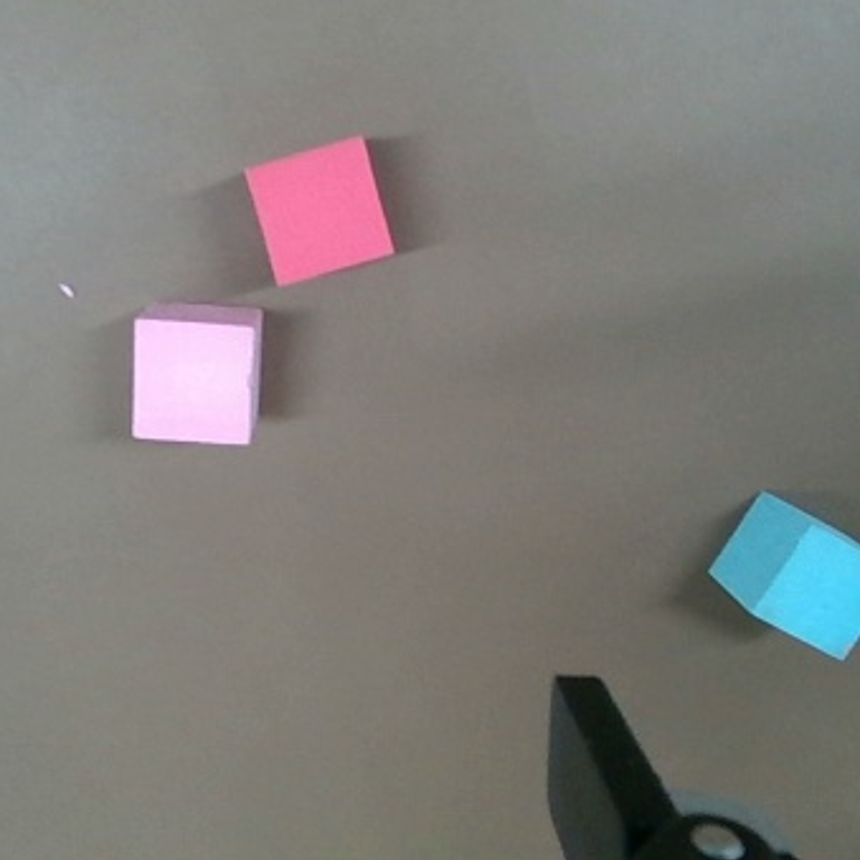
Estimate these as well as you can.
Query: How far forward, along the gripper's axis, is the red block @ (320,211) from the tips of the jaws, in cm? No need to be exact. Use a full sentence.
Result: Ignoring sideways offset, the red block @ (320,211) is ahead of the fingertips along the approach axis by 33 cm.
